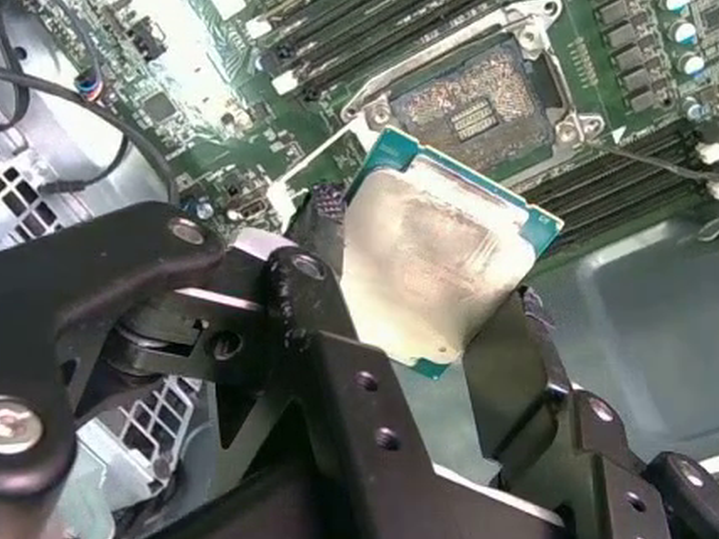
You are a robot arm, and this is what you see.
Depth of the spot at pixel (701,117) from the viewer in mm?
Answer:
295
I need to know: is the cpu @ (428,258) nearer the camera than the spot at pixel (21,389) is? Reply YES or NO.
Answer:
NO
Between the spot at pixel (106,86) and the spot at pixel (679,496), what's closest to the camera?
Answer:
spot at pixel (679,496)
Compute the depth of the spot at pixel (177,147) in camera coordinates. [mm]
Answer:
317
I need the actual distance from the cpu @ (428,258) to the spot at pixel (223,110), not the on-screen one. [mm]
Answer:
192
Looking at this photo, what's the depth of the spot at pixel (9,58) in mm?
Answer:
288
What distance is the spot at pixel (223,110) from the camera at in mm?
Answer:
307
